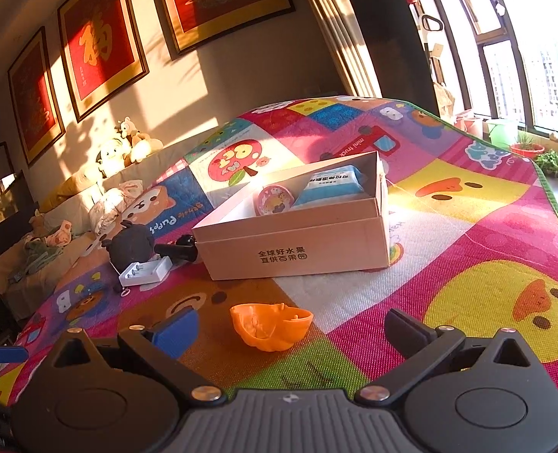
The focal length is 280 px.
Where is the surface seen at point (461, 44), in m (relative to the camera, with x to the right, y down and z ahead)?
(2.153, -2.242, 2.384)

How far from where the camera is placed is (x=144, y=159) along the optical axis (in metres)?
1.407

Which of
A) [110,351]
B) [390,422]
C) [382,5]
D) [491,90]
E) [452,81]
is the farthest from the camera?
[452,81]

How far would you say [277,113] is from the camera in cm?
68.6

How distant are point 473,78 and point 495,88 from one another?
43.8cm

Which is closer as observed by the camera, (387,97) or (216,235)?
(216,235)

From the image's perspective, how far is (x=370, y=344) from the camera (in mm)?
172

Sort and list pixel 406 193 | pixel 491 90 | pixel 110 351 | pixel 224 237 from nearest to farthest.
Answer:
pixel 110 351, pixel 224 237, pixel 406 193, pixel 491 90

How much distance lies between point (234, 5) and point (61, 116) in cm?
151.3

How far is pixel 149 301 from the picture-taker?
1.080ft

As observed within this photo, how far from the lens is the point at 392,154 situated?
19.73 inches

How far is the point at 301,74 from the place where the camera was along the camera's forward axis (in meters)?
1.320

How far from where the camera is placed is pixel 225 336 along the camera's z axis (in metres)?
0.227

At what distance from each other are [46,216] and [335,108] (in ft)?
7.246

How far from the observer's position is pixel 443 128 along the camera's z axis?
1.640 feet

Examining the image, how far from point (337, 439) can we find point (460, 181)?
1.498 ft

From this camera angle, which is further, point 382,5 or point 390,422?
point 382,5

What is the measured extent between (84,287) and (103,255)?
0.078 metres

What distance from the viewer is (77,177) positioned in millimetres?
1541

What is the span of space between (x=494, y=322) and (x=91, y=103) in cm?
220.4

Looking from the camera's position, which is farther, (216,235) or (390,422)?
(216,235)

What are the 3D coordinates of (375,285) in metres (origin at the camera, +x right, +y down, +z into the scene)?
(0.082, 0.049, 0.228)

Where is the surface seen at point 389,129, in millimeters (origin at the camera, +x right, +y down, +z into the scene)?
(225, -202, 532)
